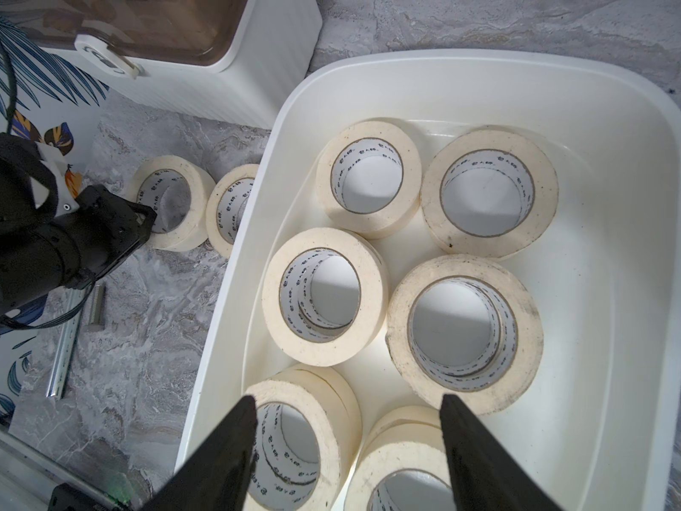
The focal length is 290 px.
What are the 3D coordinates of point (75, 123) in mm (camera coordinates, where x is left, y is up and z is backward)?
(519, 243, -579)

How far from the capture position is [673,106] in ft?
0.61

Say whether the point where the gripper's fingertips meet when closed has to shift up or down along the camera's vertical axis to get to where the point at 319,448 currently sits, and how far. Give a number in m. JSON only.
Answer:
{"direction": "down", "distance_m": 0.102}

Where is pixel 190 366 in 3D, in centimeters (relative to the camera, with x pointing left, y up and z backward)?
(19.1, -13.3, -37.7)

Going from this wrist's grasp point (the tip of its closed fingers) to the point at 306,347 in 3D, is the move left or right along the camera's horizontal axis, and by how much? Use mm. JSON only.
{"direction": "left", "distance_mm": 35}

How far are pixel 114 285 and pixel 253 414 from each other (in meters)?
0.46

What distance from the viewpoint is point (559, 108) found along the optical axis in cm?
24.0

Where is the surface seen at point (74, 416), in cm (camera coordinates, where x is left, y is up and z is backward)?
(40.2, -22.7, -45.4)

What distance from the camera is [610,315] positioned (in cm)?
22.6

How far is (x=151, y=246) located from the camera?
406mm

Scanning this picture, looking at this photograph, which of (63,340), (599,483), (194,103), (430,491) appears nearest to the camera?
(599,483)

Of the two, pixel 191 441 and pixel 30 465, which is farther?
pixel 30 465

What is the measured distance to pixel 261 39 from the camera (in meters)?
0.30

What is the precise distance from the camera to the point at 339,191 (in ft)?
1.13

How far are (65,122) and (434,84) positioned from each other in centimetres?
68.9

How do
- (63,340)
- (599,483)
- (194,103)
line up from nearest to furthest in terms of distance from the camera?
(599,483), (194,103), (63,340)

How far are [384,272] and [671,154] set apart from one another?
0.733ft

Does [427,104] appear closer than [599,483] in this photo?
No

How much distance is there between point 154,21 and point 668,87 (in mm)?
491

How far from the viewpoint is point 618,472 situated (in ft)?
0.60

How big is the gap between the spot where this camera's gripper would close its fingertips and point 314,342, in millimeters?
170

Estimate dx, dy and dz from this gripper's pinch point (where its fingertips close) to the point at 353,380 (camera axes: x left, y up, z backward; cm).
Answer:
(-1.1, -7.8, -21.8)

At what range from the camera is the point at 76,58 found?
0.38 meters

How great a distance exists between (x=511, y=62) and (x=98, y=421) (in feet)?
2.15

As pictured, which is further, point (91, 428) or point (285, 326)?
point (91, 428)

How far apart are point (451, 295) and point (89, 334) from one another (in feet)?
1.76

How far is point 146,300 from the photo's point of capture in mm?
416
